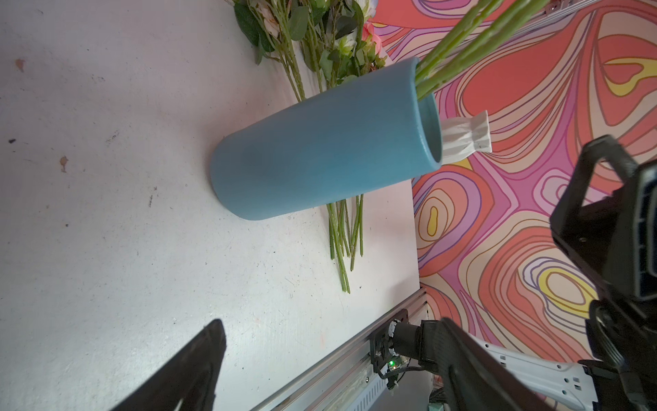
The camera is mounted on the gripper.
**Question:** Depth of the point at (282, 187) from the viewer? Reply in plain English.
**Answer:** The point at (282, 187) has a depth from the camera of 19.5 cm.

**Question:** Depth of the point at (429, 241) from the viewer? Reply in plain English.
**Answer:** The point at (429, 241) has a depth from the camera of 78.5 cm.

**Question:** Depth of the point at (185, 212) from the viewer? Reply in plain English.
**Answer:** The point at (185, 212) has a depth from the camera of 22.4 cm.

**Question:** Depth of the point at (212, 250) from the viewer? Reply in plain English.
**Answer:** The point at (212, 250) has a depth from the camera of 24.0 cm.

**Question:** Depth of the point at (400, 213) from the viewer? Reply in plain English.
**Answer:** The point at (400, 213) has a depth from the camera of 66.9 cm.

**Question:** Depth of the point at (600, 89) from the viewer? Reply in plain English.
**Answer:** The point at (600, 89) has a depth from the camera of 57.2 cm.

